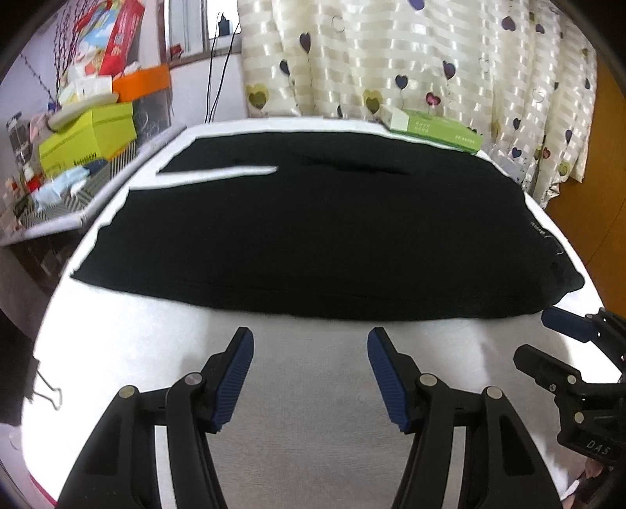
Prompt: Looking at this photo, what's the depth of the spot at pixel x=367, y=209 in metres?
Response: 0.221 m.

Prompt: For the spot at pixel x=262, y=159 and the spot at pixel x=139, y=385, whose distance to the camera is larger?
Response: The spot at pixel x=262, y=159.

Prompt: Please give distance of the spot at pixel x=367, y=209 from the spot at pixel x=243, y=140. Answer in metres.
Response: 0.260 m.

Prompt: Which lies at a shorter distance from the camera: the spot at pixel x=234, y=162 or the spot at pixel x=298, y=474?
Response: The spot at pixel x=298, y=474.

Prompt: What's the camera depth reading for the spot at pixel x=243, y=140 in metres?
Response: 0.348 m.

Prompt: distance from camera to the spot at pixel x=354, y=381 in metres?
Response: 0.128 m.

